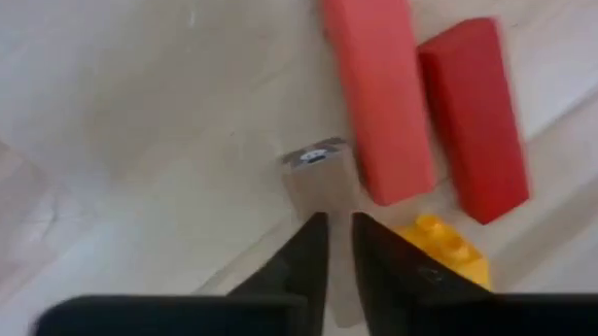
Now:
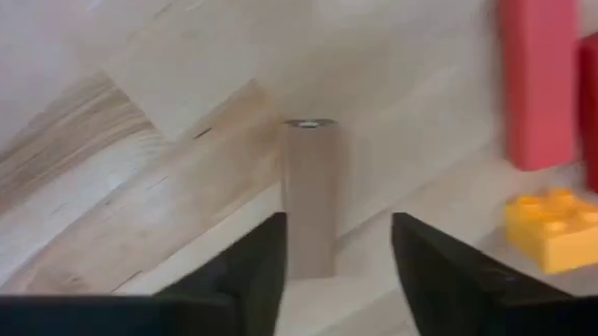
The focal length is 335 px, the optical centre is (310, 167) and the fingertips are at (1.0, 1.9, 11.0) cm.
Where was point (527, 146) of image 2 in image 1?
[378, 174]
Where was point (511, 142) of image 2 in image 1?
[360, 170]
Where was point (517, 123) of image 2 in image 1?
[362, 144]
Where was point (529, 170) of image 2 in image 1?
[387, 204]
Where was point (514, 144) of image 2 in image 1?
[363, 172]
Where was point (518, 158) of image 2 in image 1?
[372, 189]
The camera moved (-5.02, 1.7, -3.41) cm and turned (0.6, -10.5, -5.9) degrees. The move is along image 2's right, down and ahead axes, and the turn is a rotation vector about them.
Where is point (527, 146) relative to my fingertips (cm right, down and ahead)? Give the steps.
In image 1: (378, 174)
Lens distortion: small
Corrected for the turn = (378, 174) rotated by (-0.6, 10.5, 5.9) degrees = (444, 189)
Shift in x = 444 − 527 = -83 px
Pixels from centre = 444 − 310 = 134 px
Depth = (focal length × move right − pixels from centre × move ahead) / shift = (335 × (-5.02) − 134 × (-3.41)) / (-83) = (-1681.7 − (-456.94)) / (-83) = -1224.76 / (-83) = 14.8 cm
Right of the camera = (x − centre x) × depth / focal length = (527 − 310) × 14.8 / 335 = 9.6 cm
Down from the camera = (y − centre y) × depth / focal length = (146 − 167) × 14.8 / 335 = -0.9 cm
Offset = (right, down, depth) − fingertips = (9.6, -0.9, 14.8) − (1.0, 1.9, 11.0) = (8.6, -2.8, 3.8) cm
If I closed now, would that point be between the fingertips? no
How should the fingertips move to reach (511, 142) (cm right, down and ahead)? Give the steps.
In image 1: (360, 170)
Lens distortion: small
Corrected for the turn = (360, 170) rotated by (-0.6, 10.5, 5.9) degrees = (424, 182)
Shift in x = 424 − 511 = -87 px
Pixels from centre = 424 − 310 = 114 px
Depth = (focal length × move right − pixels from centre × move ahead) / shift = (335 × (-5.02) − 114 × (-3.41)) / (-87) = (-1681.7 − (-388.74)) / (-87) = -1292.96 / (-87) = 14.9 cm
Right of the camera = (x − centre x) × depth / focal length = (511 − 310) × 14.9 / 335 = 8.9 cm
Down from the camera = (y − centre y) × depth / focal length = (142 − 167) × 14.9 / 335 = -1.1 cm
Offset = (right, down, depth) − fingertips = (8.9, -1.1, 14.9) − (1.0, 1.9, 11.0) = (7.9, -3.0, 3.9) cm
If I closed now, would that point be between the fingertips? no
